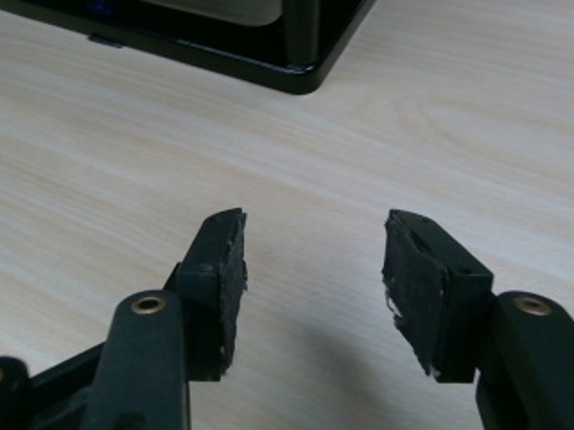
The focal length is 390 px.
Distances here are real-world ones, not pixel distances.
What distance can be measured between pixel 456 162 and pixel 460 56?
78 mm

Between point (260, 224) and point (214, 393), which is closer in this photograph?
point (214, 393)

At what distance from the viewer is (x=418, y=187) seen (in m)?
0.164

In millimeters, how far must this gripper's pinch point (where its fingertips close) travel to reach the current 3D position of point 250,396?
54

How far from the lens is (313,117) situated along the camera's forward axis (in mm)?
189

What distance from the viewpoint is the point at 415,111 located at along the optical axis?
18.9cm

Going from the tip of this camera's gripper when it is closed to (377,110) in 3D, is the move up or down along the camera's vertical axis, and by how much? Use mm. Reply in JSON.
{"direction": "up", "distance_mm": 58}

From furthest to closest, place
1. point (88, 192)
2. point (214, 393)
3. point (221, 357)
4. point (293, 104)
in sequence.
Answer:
point (293, 104), point (88, 192), point (214, 393), point (221, 357)

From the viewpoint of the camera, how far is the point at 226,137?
0.599ft

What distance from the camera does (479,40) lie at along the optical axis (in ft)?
0.721

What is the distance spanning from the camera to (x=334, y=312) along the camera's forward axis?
0.135 m

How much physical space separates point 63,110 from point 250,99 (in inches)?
3.78

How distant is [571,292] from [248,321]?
0.113 meters

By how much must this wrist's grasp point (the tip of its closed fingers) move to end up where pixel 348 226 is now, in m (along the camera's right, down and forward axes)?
(0.017, -0.002, 0.042)

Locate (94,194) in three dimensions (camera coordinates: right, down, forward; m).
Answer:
(-0.083, -0.009, 0.166)

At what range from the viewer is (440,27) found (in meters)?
0.227

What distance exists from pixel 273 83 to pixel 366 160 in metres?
0.065

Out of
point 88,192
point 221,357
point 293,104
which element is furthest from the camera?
point 293,104

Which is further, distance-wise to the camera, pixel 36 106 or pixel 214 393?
pixel 36 106

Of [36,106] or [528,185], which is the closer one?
[528,185]

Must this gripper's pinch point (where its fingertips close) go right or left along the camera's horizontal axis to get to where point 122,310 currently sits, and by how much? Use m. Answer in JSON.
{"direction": "left", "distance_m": 0.035}

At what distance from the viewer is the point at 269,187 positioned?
16.6 cm

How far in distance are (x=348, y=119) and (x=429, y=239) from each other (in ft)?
0.380

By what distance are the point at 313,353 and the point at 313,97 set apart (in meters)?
0.125

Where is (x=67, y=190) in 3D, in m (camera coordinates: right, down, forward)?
(-0.096, -0.011, 0.168)

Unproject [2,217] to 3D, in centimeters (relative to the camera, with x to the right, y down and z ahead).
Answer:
(-11.9, 0.1, 16.1)

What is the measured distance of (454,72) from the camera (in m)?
0.205
